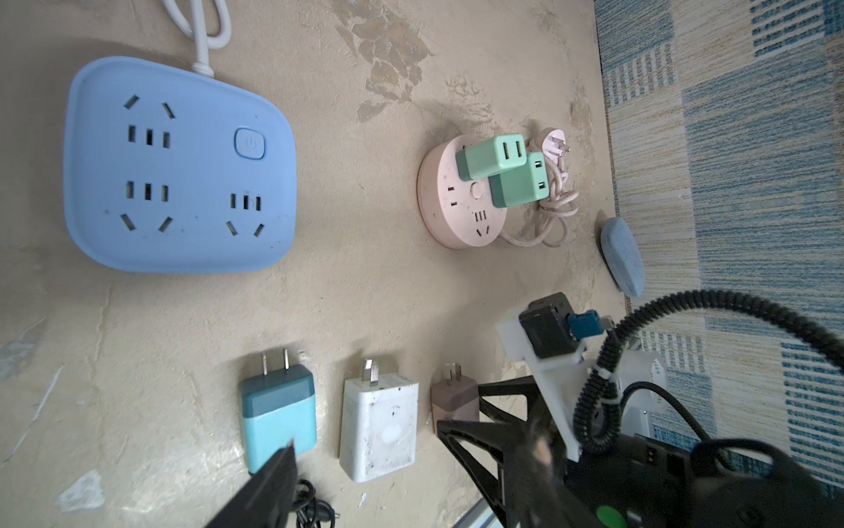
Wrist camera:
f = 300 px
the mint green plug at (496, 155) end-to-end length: 2.4 in
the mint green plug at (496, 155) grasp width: 1.1 in
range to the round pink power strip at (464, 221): 10.7 in
